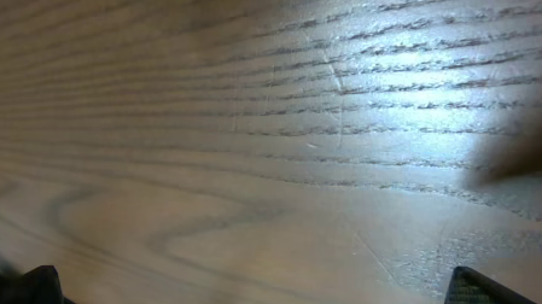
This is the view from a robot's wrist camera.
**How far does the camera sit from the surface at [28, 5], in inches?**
4.9 in.

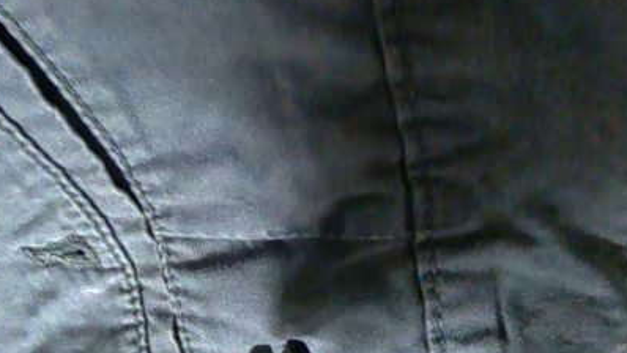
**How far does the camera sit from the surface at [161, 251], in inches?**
4.1 in.

